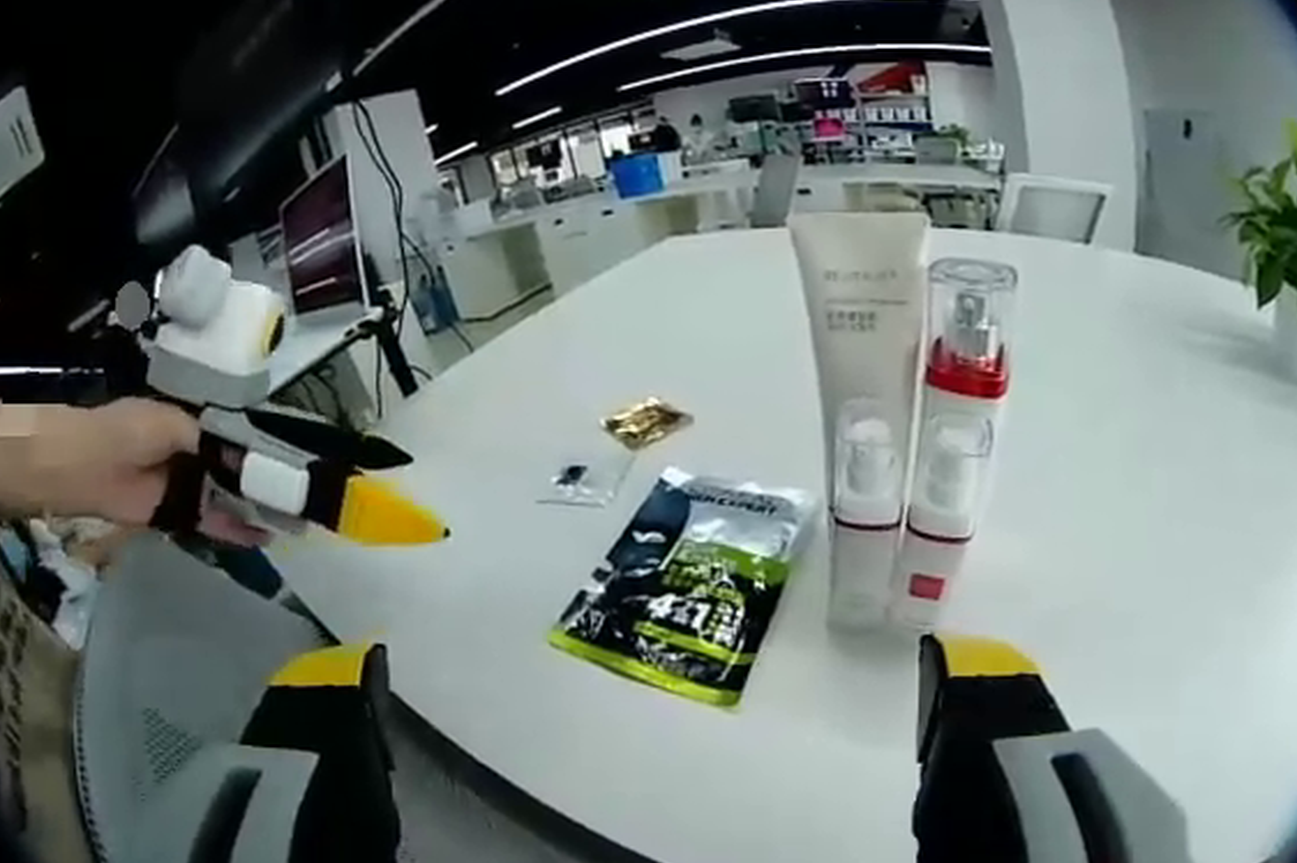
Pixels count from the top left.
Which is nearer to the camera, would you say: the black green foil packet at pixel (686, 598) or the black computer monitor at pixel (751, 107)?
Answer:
The black green foil packet.
